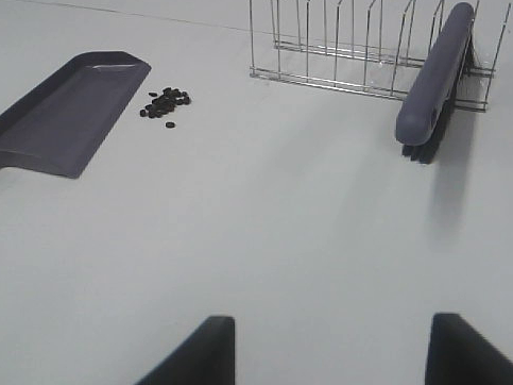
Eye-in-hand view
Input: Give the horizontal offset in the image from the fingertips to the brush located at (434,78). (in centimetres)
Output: For the brush located at (434,78): 9.7 cm right.
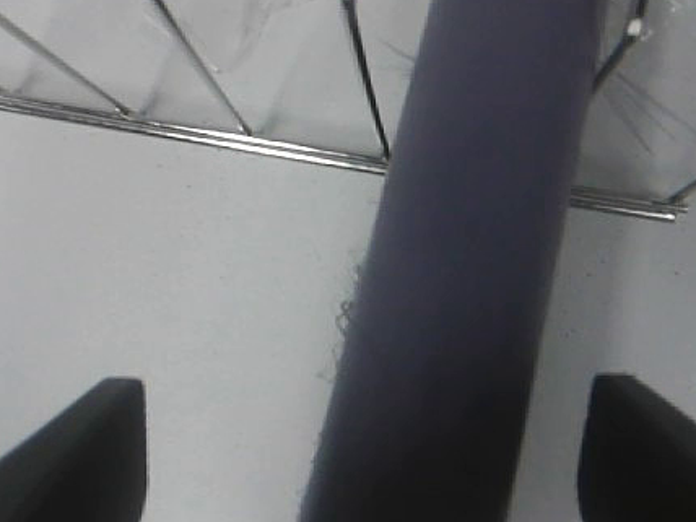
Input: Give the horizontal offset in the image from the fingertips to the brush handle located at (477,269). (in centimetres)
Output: For the brush handle located at (477,269): 1.7 cm right.
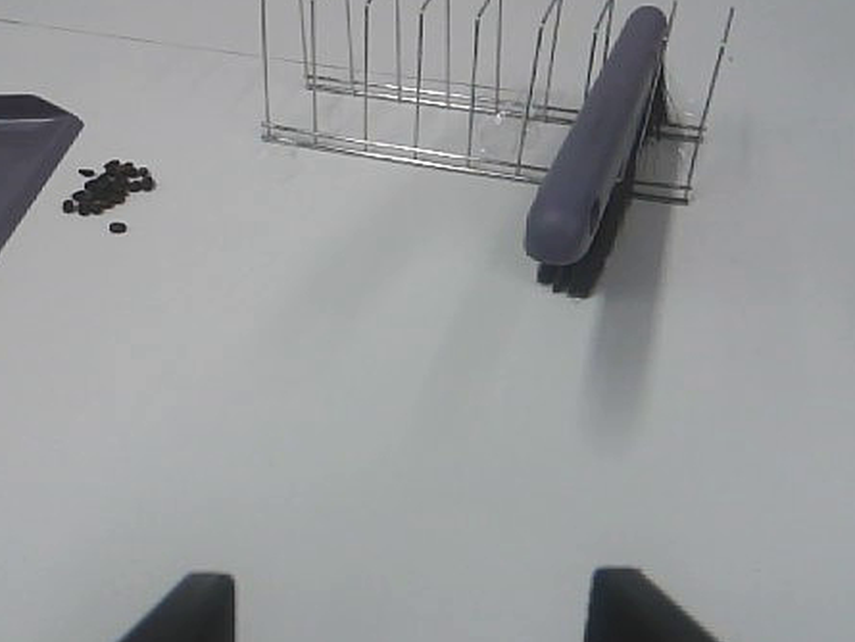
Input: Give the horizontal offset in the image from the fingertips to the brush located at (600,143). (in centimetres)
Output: For the brush located at (600,143): 9.9 cm right.
